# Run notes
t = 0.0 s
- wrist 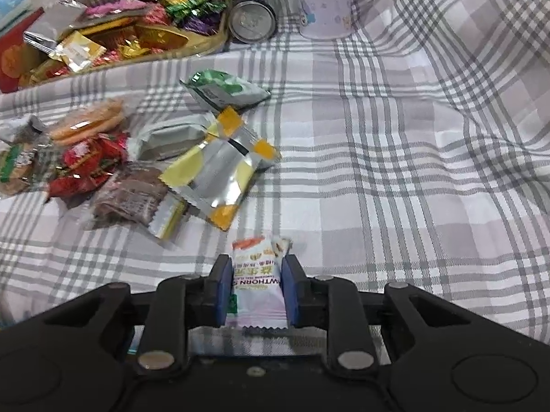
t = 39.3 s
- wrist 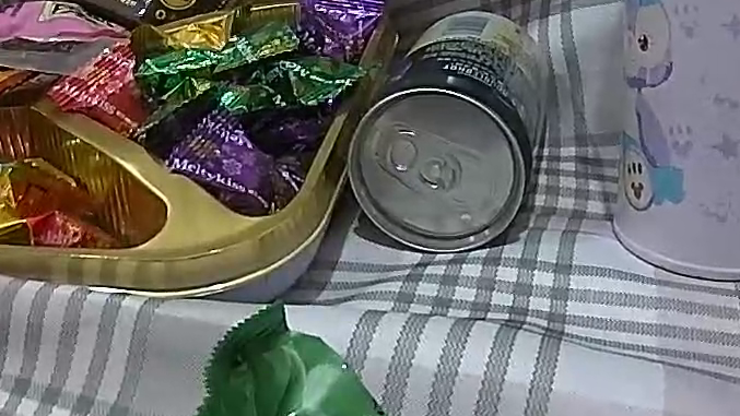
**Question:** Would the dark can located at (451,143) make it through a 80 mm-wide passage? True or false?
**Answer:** true

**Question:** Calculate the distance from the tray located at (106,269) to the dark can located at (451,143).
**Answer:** Around 106 mm.

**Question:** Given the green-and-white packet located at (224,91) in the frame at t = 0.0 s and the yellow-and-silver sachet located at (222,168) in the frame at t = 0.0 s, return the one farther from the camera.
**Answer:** The green-and-white packet is further away.

